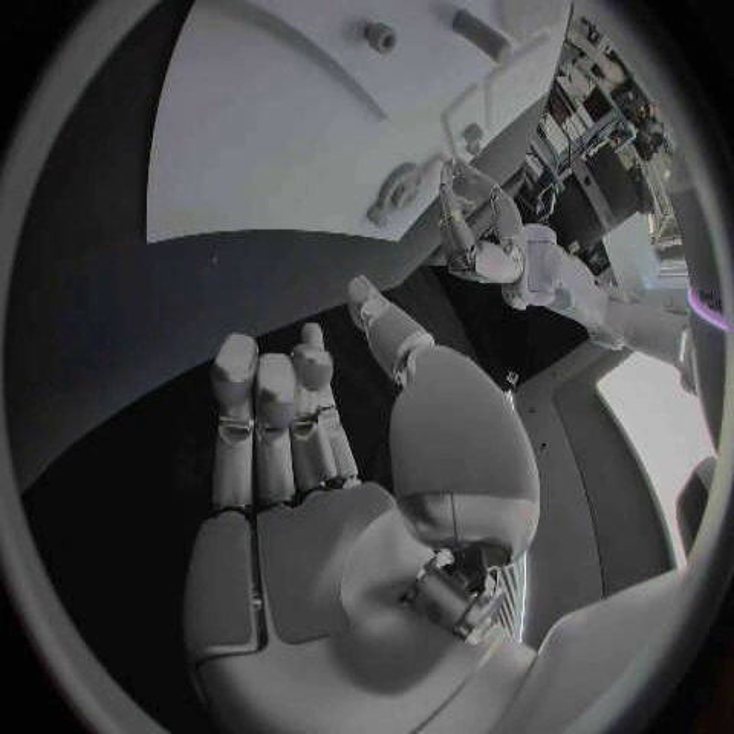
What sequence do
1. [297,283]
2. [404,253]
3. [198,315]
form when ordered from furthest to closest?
[404,253], [297,283], [198,315]

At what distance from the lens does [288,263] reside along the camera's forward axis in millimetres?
233

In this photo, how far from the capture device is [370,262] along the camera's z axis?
1.373 feet

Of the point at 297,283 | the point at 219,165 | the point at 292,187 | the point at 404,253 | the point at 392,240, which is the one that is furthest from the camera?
the point at 404,253

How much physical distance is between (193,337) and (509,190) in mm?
1197

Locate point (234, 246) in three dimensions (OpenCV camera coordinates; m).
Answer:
(-0.115, -0.087, 0.153)

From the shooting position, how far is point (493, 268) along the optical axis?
0.677 feet

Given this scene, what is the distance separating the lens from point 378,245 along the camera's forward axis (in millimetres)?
377

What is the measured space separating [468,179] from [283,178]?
236mm

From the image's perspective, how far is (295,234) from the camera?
0.20 meters

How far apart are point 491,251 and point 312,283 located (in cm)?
26.2

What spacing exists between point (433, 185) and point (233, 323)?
13.60 inches

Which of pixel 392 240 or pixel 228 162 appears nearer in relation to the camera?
pixel 228 162

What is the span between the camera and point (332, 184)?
164mm

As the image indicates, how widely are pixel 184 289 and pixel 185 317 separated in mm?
34

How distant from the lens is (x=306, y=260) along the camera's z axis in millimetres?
257

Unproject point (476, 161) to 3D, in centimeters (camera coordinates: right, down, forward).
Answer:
(21.2, -30.5, 27.3)

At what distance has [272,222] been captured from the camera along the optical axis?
158 mm

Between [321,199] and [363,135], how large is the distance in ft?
0.21

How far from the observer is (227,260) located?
157 mm

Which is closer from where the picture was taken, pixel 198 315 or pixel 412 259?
pixel 198 315

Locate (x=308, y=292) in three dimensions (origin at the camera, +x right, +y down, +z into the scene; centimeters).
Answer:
(-9.1, -10.0, 33.3)

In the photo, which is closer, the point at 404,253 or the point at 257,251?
the point at 257,251
